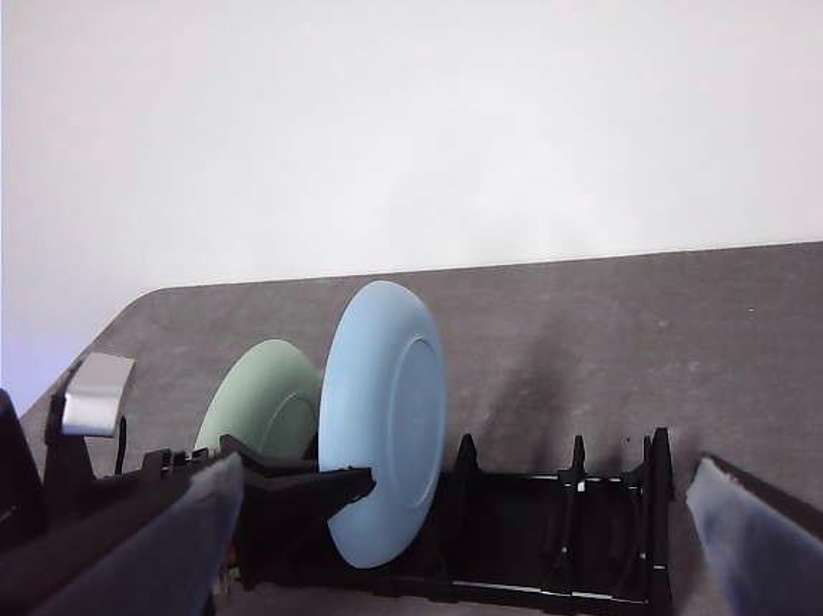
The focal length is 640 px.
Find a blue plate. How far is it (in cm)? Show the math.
Location: (383, 390)
Edge pixels: (372, 567), (392, 282)
Span in the image = sqrt((392 - 372)**2 + (567 - 282)**2) = 286 px
Real span ~ 20.0 cm
Depth = focal length * real span / span in the image = 640 * 20.0 / 286 = 44.8 cm
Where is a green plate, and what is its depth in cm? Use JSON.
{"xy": [265, 400], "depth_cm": 48.5}
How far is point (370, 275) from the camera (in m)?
0.925
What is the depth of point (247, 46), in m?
0.760
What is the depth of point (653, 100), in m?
0.692
